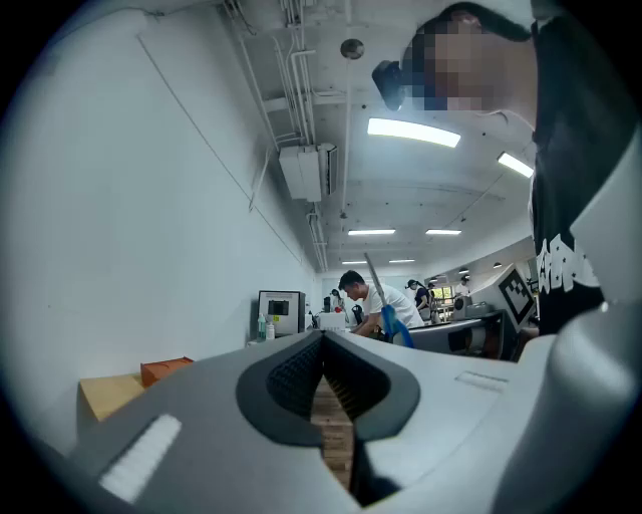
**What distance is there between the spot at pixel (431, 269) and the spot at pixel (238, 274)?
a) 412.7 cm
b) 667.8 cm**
b)

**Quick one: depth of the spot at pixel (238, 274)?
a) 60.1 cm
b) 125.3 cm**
b)

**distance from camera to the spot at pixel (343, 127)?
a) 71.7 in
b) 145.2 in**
a)

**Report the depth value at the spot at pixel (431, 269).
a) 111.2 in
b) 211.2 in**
b)

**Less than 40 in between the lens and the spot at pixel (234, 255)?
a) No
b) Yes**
a)

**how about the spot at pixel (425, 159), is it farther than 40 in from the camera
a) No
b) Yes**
b)

